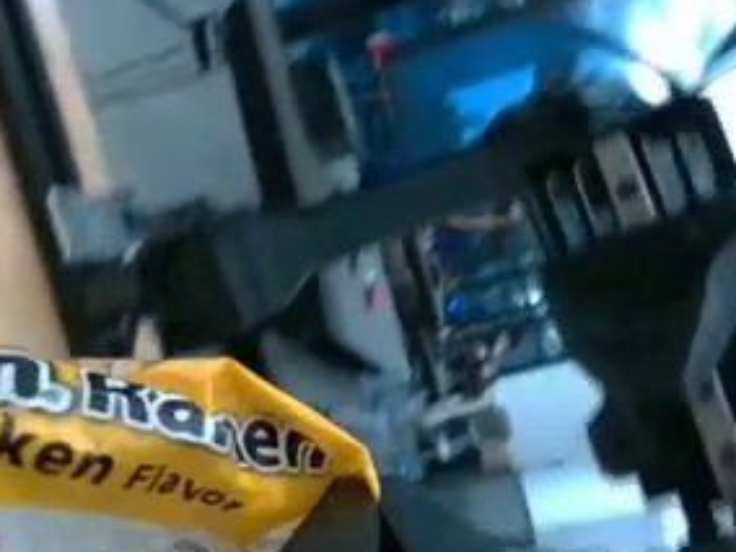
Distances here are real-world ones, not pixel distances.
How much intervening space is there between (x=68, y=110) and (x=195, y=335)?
0.758 feet

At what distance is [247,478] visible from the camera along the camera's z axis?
102 mm

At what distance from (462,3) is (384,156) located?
224 millimetres

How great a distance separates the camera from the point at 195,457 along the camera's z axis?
102 mm

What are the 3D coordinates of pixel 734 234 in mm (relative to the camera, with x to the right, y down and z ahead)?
(94, -10, 228)

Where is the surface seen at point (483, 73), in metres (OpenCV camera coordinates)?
(0.129, -0.231, 1.016)

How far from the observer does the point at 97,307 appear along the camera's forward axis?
0.602 meters

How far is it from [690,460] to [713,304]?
5.5 centimetres

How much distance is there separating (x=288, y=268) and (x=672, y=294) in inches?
15.95

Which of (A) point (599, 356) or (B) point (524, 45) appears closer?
(A) point (599, 356)

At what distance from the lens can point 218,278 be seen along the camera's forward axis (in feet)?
1.988

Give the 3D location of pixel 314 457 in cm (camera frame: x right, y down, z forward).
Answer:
(-0.7, 2.3, 10.4)

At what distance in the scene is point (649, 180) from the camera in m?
0.253

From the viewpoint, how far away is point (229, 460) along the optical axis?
102 millimetres

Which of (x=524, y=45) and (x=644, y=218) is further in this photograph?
(x=524, y=45)

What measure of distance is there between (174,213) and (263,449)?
677 millimetres

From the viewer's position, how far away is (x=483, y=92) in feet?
3.469

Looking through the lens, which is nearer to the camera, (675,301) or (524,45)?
(675,301)

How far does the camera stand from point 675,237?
0.236 metres

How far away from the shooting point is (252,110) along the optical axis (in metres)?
1.019

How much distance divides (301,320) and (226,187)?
9.804 ft
